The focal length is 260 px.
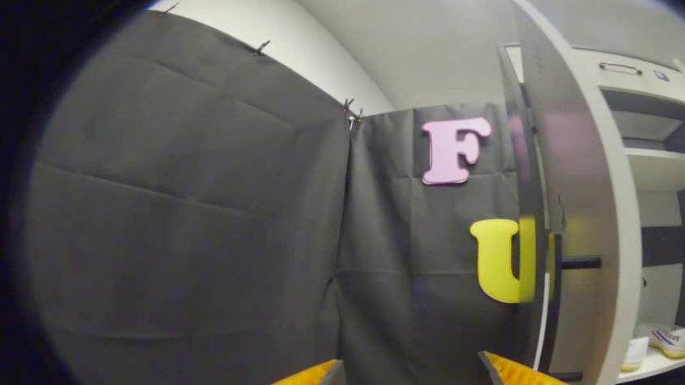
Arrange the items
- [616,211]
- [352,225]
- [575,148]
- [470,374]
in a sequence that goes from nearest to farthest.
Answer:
[616,211] → [575,148] → [470,374] → [352,225]

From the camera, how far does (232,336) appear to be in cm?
61.3

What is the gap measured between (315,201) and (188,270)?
24.23 inches

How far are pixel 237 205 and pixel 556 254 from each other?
831 millimetres

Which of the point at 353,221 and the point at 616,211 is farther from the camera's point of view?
the point at 353,221

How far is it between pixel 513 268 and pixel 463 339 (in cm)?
36.6

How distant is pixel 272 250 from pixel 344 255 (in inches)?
14.10

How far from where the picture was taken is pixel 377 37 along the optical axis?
2460 millimetres

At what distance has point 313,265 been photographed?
0.972 m

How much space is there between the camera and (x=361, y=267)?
3.420 feet

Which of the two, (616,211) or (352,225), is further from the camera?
(352,225)

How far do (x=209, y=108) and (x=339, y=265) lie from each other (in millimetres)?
892

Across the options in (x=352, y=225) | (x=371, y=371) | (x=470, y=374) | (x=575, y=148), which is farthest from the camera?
(x=352, y=225)

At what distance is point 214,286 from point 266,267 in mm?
208

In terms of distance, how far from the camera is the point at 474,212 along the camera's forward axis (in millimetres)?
953

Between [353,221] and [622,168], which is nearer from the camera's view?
[622,168]

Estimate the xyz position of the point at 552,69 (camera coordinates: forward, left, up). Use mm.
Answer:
(175, -200, 163)

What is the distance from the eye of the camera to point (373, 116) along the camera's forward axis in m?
1.444

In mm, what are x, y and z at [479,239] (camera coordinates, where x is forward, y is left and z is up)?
(873, -524, -195)

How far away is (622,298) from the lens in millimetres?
65

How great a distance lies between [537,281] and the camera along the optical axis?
11.36 inches

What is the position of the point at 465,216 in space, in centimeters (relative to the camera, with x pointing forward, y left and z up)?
(96.3, -49.8, -10.2)

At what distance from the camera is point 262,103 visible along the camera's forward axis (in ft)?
3.199
